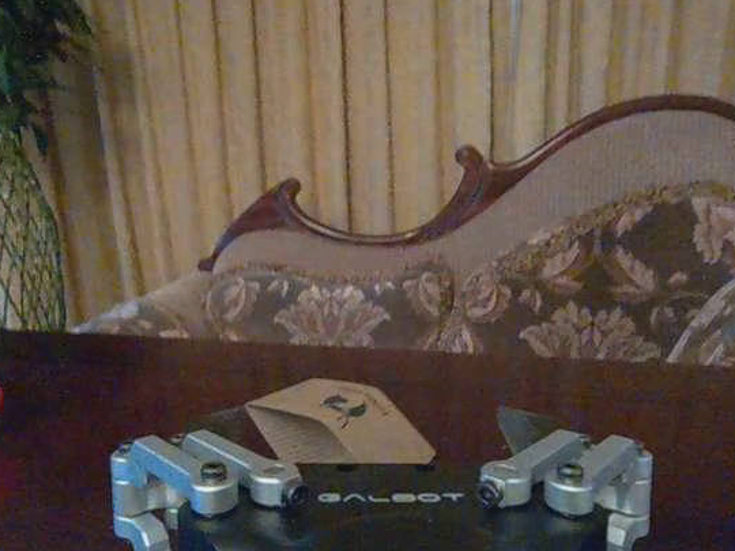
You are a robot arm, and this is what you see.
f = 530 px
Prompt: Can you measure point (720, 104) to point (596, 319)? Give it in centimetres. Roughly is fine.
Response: 68

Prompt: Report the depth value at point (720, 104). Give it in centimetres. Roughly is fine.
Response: 142

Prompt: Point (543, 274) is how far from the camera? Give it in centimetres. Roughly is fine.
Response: 132

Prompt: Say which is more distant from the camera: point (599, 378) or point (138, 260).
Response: point (138, 260)

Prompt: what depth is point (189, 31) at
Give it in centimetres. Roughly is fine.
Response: 216

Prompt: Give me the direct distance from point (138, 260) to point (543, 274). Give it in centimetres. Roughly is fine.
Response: 189

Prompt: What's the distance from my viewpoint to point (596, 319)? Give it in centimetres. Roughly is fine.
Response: 127

